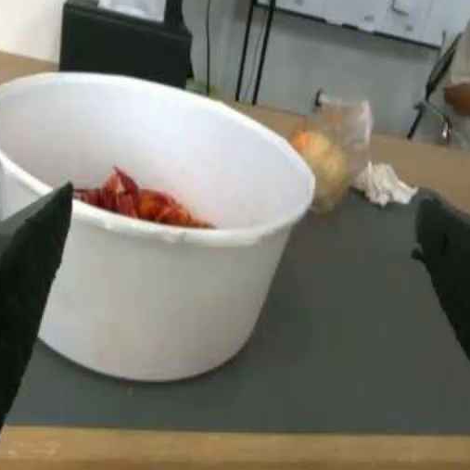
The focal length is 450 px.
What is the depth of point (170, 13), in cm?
92.0
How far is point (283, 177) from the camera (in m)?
0.35
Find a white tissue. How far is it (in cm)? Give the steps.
Location: (376, 182)
Edges: (372, 202), (396, 175)
Apparent size = sqrt((396 - 372)**2 + (202 - 175)**2) = 36 px
True size ~ 4.7 cm
Depth = focal length * true size / apparent size = 450 * 4.7 / 36 = 58.8 cm
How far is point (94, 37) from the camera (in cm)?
66.9
